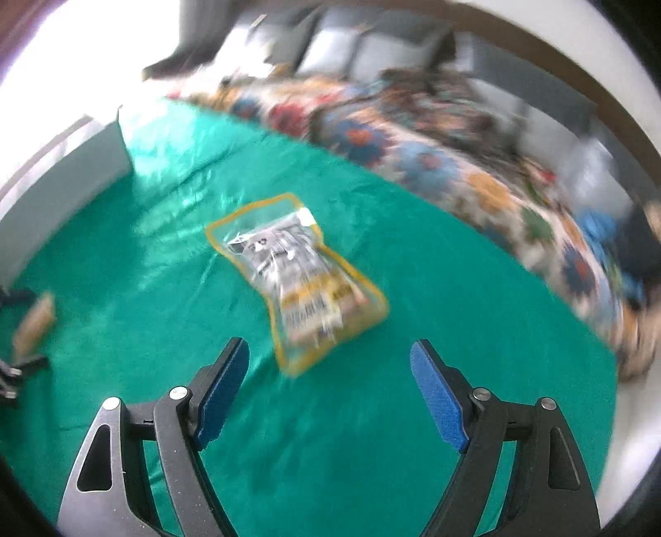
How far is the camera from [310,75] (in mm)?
974

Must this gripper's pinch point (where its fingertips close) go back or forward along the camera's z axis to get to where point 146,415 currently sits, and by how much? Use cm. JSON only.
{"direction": "back", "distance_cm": 6.9}

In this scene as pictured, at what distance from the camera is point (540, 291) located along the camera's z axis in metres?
0.258

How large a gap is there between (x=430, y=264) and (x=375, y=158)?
43.2 centimetres

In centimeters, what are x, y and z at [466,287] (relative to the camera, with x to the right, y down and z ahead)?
(15.4, 1.6, 24.8)

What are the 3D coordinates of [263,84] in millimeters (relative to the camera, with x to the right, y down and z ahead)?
(-275, -833, 873)

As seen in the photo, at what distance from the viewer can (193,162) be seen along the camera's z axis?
338mm

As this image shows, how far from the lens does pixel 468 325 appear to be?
221mm

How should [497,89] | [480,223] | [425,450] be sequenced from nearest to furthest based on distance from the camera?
[425,450] < [480,223] < [497,89]

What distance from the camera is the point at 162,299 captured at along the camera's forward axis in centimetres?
20.0

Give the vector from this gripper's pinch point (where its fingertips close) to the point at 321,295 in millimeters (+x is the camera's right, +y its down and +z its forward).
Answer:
(-4, -20, 65)

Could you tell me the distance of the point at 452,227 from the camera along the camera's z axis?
0.995ft

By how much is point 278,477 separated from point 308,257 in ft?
0.579

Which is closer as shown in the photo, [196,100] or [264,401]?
[264,401]

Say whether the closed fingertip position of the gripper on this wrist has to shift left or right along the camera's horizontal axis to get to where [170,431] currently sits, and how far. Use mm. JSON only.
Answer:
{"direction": "left", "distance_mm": 45}

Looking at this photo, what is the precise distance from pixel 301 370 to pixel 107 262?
0.843ft

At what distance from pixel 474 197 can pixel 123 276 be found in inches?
26.80

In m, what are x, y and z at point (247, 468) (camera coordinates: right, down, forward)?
(-0.055, 0.138, 0.135)

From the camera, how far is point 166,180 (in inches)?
12.02

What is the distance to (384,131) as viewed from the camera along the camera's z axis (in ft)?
2.106

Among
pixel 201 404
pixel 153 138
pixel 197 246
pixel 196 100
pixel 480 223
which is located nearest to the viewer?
pixel 201 404

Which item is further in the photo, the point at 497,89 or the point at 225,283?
the point at 497,89

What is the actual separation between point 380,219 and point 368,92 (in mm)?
912

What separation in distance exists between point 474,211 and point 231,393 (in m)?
0.614

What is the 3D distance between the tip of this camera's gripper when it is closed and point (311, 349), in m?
0.052

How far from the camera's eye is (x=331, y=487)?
13.2 centimetres

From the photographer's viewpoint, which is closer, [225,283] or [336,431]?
[336,431]
